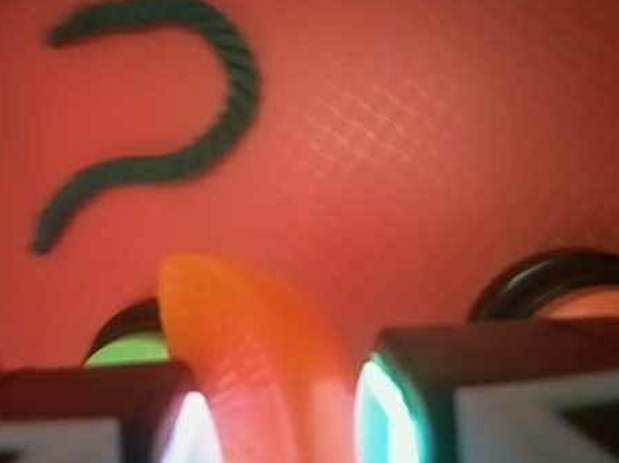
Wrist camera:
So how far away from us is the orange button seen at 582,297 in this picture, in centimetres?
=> 14.8 centimetres.
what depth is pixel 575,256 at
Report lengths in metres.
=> 0.168 metres.
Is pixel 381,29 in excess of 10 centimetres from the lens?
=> Yes.
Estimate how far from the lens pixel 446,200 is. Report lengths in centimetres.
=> 18.5 centimetres.
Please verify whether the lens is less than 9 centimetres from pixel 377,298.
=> No.
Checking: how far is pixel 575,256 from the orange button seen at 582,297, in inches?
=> 1.0 inches.
